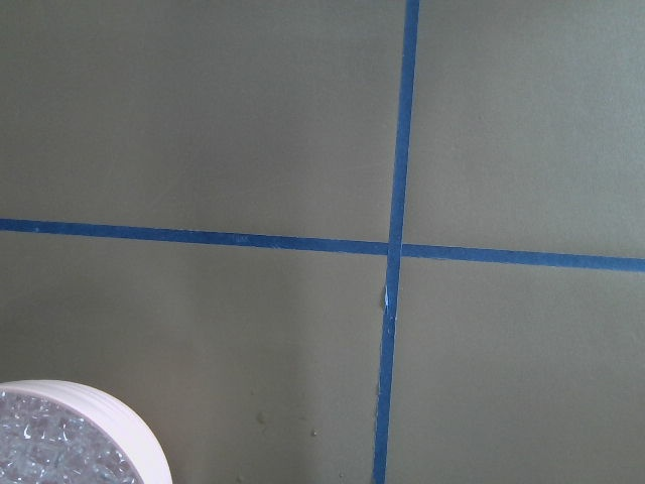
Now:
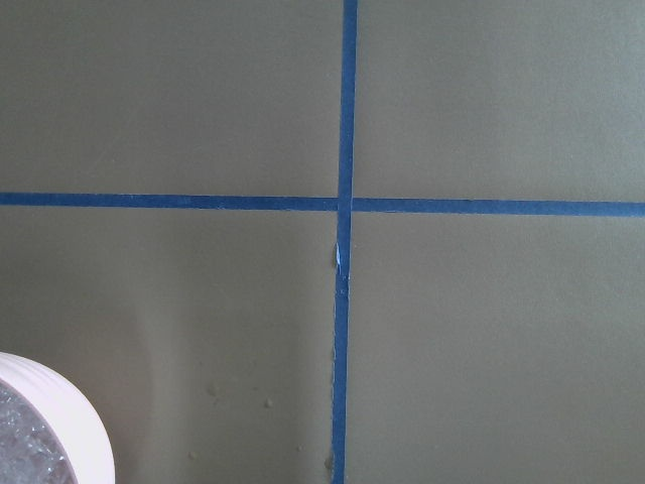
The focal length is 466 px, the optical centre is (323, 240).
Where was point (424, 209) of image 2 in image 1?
[470, 257]
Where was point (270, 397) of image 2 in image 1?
[317, 427]
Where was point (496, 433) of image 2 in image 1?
[526, 467]
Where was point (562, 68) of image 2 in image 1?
[605, 131]
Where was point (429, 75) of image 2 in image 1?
[480, 131]
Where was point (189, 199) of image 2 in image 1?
[247, 237]
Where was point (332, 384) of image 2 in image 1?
[375, 417]
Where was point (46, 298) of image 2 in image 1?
[105, 326]
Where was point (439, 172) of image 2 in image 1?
[485, 224]
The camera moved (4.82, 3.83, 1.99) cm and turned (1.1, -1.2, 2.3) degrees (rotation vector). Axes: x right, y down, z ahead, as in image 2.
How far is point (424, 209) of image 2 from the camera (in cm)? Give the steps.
In image 1: (470, 257)
Lens distortion: small
Without the rotation = (470, 257) rotated by (-1.1, 1.2, -2.3) degrees = (482, 260)
Parallax in x = 482 - 424 = 58 px
Pixels from centre = 482 - 323 = 159 px
Depth = (focal length * move right - pixels from centre * move ahead) / parallax = (466 * 4.82 - 159 * 1.99) / 58 = (2246.12 - 316.41) / 58 = 1929.71 / 58 = 33.3 cm
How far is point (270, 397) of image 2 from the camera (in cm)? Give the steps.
In image 1: (317, 427)
Lens distortion: small
Without the rotation = (317, 427) rotated by (-1.1, 1.2, -2.3) degrees = (334, 437)
Parallax in x = 334 - 270 = 64 px
Pixels from centre = 334 - 323 = 11 px
Depth = (focal length * move right - pixels from centre * move ahead) / parallax = (466 * 4.82 - 11 * 1.99) / 64 = (2246.12 - 21.89) / 64 = 2224.23 / 64 = 34.8 cm
